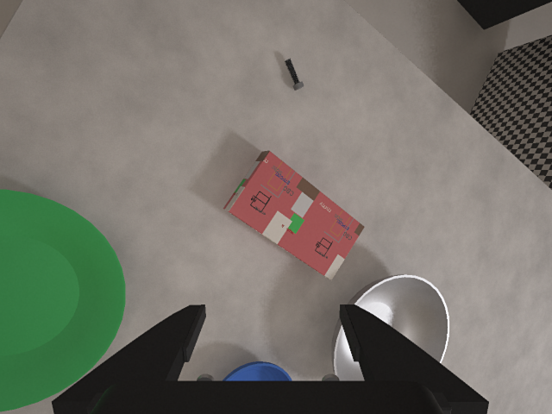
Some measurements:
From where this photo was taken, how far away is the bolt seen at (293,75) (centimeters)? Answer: 37.1 centimetres
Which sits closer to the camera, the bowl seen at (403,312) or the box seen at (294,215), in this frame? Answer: the box
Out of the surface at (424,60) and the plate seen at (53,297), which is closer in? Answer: the plate seen at (53,297)
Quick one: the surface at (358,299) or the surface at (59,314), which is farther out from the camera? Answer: the surface at (358,299)
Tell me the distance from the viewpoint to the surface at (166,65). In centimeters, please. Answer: 32.9 centimetres
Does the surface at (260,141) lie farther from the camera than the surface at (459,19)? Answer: no
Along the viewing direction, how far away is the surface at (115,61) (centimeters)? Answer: 31.3 centimetres
